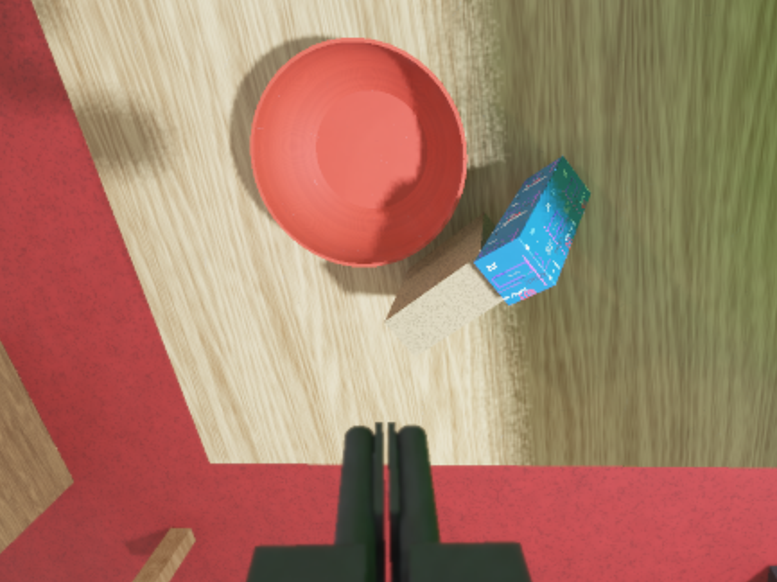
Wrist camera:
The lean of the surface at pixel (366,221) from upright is 47 degrees.
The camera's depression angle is 64 degrees.
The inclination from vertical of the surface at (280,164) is 32 degrees.
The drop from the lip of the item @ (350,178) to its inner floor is 61mm.
